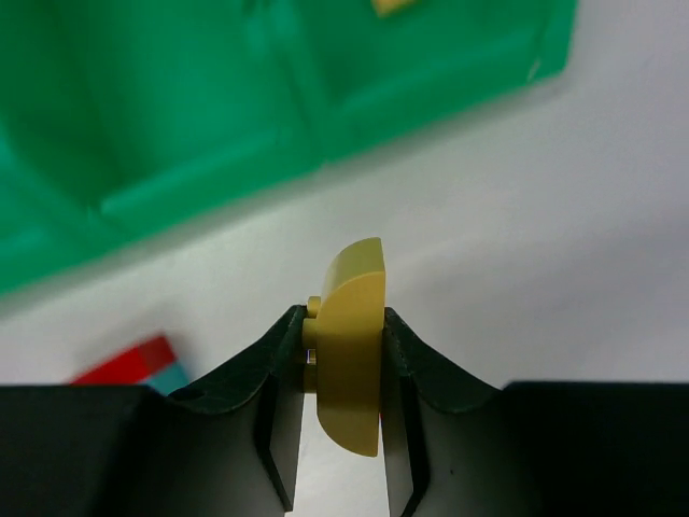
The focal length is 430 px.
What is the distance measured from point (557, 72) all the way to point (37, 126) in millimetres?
236

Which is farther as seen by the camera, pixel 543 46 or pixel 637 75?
pixel 637 75

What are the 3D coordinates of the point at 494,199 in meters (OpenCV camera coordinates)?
(0.083, -0.031, 0.227)

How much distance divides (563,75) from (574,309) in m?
0.125

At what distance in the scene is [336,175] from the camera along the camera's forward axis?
233 mm

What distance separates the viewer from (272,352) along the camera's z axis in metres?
0.099

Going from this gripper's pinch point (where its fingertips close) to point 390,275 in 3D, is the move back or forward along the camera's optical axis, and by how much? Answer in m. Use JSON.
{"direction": "forward", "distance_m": 0.083}

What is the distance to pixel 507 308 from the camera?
9.00 inches

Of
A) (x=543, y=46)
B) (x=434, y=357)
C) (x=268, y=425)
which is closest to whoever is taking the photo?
(x=268, y=425)

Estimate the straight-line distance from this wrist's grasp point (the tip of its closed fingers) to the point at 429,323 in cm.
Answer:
9.7

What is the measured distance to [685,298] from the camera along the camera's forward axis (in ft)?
0.728

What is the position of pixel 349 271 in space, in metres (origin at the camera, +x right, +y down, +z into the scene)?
(0.003, 0.005, 0.126)

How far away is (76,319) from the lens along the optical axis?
246 mm

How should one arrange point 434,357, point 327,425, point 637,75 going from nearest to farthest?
point 434,357 → point 327,425 → point 637,75

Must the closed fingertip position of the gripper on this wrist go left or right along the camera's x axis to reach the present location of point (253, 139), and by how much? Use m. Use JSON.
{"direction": "left", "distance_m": 0.040}

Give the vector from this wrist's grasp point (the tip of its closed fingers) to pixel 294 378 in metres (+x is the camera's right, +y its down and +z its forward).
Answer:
(-0.012, 0.010, -0.040)

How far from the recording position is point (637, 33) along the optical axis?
0.220 metres

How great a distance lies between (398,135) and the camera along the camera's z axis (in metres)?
0.202

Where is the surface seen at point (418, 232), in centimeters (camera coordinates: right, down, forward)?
(4.2, -1.3, 23.1)

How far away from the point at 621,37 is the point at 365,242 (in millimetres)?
195

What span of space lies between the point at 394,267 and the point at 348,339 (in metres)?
0.112

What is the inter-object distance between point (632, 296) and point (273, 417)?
223mm

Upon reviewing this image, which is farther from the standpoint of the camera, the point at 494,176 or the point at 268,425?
the point at 494,176

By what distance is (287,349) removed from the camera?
105mm

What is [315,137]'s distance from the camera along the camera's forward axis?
19.0 cm

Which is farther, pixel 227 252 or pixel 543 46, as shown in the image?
pixel 227 252

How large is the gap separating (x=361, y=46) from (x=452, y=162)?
8.0 centimetres
